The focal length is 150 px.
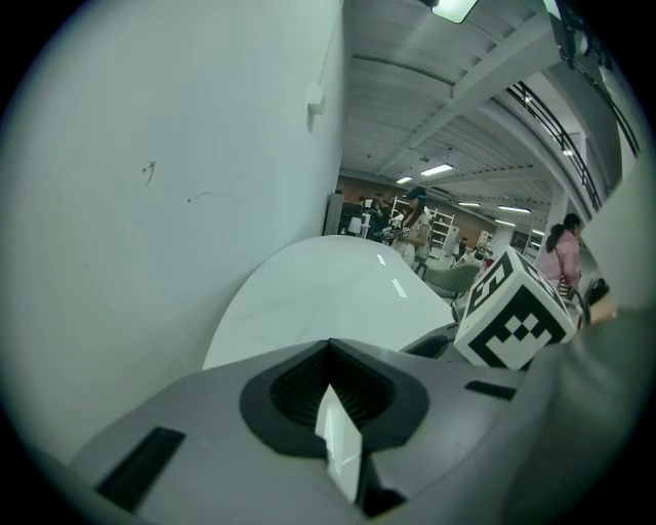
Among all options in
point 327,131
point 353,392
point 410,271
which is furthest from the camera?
point 327,131

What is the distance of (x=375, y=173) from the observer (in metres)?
3.838

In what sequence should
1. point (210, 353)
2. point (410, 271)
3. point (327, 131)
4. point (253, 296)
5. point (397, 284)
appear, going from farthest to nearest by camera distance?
1. point (327, 131)
2. point (410, 271)
3. point (397, 284)
4. point (253, 296)
5. point (210, 353)

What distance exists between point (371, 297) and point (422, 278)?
3.545 ft

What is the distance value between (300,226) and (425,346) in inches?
27.53

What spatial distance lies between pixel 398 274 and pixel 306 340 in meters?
0.434

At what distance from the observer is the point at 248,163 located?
0.254m

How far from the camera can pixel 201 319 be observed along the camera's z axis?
0.210 m

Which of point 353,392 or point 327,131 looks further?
point 327,131

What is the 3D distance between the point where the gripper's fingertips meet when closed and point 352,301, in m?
0.230

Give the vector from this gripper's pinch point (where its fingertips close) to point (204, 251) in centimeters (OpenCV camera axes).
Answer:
(-19.7, -7.3, 9.5)

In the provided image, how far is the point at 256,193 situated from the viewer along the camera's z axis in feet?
1.033

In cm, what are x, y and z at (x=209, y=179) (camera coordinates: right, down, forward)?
(-17.1, -12.4, 17.9)

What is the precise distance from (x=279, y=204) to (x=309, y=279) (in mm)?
251

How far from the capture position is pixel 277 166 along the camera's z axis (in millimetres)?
367

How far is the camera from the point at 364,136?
2732mm

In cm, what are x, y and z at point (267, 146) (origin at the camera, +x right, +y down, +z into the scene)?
(-13.5, -27.0, 29.0)

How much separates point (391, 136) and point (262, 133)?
3.487 meters

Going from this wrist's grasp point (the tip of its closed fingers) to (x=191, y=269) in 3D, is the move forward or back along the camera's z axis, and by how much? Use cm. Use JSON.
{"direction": "forward", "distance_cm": 7.3}

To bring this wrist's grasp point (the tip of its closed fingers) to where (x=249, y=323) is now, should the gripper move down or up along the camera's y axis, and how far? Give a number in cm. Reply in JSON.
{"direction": "down", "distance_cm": 4.2}

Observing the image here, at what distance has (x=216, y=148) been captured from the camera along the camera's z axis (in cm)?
16.8

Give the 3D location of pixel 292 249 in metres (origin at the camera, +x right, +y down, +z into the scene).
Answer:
(-0.125, -0.055, 0.567)

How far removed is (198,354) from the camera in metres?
0.199

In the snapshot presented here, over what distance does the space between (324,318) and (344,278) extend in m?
0.178

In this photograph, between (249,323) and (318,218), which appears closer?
(249,323)

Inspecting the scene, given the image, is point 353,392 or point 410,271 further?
point 410,271

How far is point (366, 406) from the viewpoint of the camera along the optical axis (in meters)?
0.062
